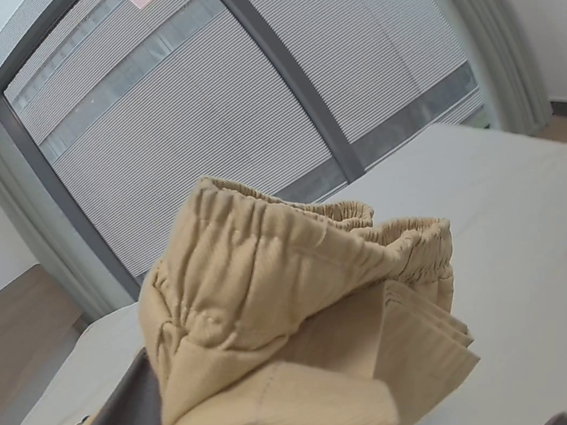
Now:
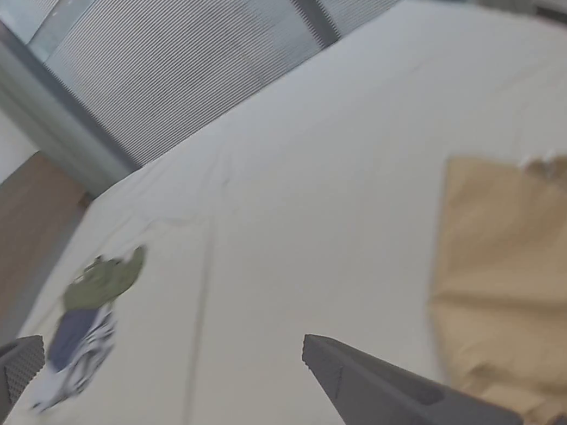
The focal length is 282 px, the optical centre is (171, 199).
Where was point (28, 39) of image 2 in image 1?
[41, 140]
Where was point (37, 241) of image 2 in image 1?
[22, 367]
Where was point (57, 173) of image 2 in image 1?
[53, 291]
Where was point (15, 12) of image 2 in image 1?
[33, 110]
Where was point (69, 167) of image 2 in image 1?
[67, 286]
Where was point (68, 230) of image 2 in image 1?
[57, 358]
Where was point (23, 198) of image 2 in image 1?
[13, 316]
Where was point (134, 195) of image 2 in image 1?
[135, 337]
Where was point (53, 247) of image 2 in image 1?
[39, 376]
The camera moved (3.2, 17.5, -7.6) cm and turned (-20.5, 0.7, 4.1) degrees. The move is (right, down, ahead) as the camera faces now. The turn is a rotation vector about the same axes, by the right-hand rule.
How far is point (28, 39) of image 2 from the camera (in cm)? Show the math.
In image 1: (41, 140)
Lens distortion: too large to triangulate
Depth ≈ 154.3 cm
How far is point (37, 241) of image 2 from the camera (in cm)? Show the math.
In image 1: (22, 367)
Lens distortion: too large to triangulate
Depth ≈ 134.5 cm
